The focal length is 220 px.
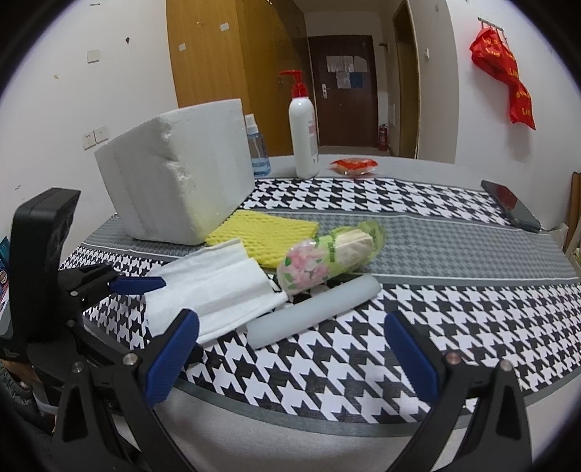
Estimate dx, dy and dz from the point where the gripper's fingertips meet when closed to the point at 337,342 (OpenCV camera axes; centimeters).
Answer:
(3.1, 3.0, 1.3)

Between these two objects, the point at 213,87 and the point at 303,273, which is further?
the point at 213,87

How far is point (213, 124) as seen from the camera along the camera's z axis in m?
0.235

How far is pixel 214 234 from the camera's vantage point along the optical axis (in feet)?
0.780

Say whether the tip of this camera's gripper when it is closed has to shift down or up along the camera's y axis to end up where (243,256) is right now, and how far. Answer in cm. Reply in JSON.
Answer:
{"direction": "up", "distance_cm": 2.8}

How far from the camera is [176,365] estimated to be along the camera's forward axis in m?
0.078

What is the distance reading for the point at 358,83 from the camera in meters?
2.742

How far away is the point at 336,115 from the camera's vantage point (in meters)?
3.201

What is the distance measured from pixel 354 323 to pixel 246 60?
5.131 ft

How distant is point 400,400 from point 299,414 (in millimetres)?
62

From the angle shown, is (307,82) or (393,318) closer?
(393,318)

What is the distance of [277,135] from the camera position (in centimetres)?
172.3

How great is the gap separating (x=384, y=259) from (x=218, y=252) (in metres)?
0.161

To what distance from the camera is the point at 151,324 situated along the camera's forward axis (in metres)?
0.157

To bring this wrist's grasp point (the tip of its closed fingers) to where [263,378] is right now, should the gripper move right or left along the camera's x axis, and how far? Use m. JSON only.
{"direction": "left", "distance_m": 0.019}

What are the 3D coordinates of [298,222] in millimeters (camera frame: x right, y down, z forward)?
(8, -26, 240)

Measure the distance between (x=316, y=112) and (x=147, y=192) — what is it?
149.56 inches

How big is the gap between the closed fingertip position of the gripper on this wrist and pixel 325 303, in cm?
3.8

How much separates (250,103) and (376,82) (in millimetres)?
2769

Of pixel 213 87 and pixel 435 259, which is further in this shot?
pixel 213 87

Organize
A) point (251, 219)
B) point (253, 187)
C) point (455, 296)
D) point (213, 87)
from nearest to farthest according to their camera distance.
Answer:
point (455, 296), point (251, 219), point (253, 187), point (213, 87)

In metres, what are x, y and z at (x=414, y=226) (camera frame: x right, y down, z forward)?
(0.148, -0.025, 0.237)

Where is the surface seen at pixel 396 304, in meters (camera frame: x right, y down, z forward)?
(0.084, 0.045, 0.160)

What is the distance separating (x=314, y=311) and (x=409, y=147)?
2851mm

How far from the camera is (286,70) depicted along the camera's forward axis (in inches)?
68.14

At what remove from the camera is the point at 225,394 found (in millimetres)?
118

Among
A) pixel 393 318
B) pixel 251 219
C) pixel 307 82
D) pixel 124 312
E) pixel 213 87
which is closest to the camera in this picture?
pixel 393 318
